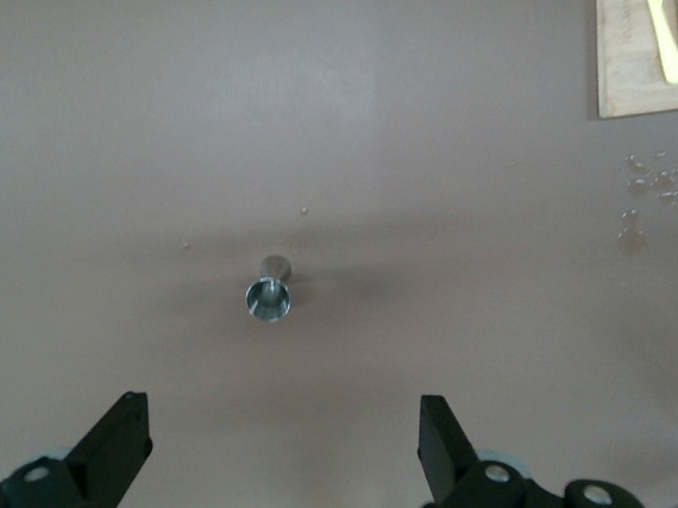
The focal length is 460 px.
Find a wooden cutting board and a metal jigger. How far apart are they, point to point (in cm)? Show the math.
Wooden cutting board: at (633, 85), depth: about 54.9 cm
Metal jigger: at (270, 296), depth: about 58.3 cm
Difference in the image plane: about 50.9 cm
Depth difference = 58.3 - 54.9 = 3.4 cm
Straight-line distance = sqrt(difference in the image plane^2 + depth difference^2) = sqrt(50.9^2 + 3.4^2) = 51.0 cm
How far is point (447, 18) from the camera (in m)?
0.545
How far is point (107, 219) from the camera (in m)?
0.577
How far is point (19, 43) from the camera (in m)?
0.534
